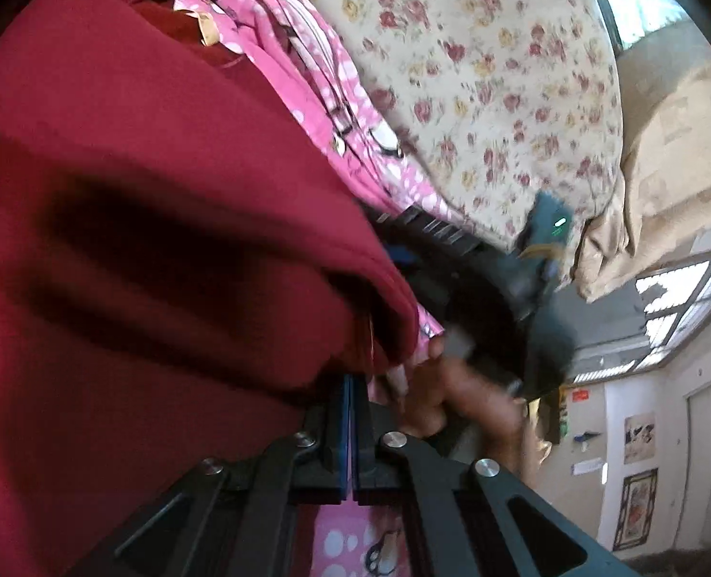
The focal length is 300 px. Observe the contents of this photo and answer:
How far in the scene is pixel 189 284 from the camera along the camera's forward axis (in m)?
0.078

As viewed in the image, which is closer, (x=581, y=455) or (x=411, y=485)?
(x=411, y=485)

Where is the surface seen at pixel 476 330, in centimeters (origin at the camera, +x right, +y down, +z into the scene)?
(5.8, 1.9, 13.2)

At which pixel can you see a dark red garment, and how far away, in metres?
(136, 223), 0.065 metres

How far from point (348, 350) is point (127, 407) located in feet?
0.283

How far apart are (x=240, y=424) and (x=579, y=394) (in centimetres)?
449.9

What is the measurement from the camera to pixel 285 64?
0.628 ft

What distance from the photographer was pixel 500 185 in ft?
1.280

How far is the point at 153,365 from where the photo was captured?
70mm

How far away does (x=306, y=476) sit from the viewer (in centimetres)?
6.5

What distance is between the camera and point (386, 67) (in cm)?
22.6

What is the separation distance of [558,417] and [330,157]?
3.966m

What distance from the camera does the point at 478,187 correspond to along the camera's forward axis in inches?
14.58

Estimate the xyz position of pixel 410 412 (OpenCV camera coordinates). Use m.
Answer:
(0.030, 0.066, 0.147)

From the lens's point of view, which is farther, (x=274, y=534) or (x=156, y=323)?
(x=156, y=323)

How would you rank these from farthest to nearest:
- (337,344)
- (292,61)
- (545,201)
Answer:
(292,61), (545,201), (337,344)

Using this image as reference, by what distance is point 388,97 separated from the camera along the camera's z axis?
0.793 feet

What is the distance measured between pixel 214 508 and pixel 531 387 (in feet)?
0.444

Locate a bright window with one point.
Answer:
(678, 290)
